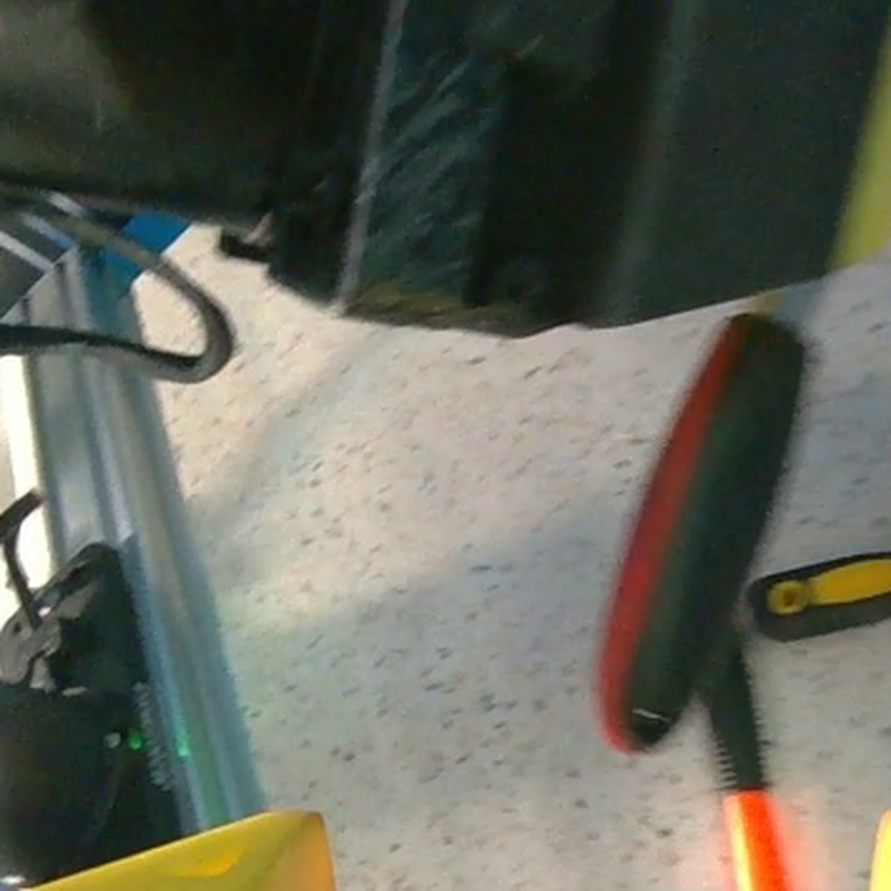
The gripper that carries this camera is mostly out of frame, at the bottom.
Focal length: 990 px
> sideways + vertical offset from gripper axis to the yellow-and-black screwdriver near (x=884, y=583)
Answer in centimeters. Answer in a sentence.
Go 6.7 cm right and 4.6 cm down.
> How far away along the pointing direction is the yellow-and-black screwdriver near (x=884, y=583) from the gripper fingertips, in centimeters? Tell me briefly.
12.7 cm more.
